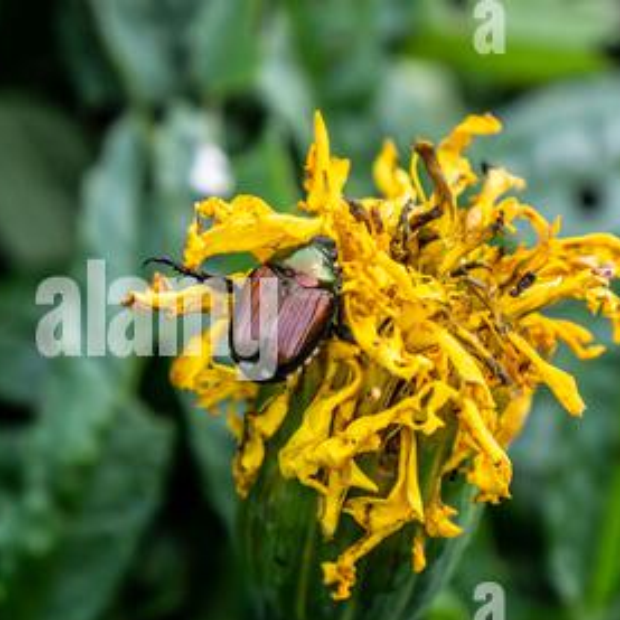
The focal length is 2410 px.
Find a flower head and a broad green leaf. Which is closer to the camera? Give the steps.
Flower head: pixel (406, 334), depth ≈ 16.9 cm
Broad green leaf: pixel (77, 377), depth ≈ 21.2 cm
Compare the depths: 16.9 < 21.2
Closer: flower head
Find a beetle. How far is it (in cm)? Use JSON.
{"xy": [289, 314], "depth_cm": 16.6}
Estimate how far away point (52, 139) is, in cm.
25.3
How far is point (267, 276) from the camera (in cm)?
17.0
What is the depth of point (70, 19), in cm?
24.6
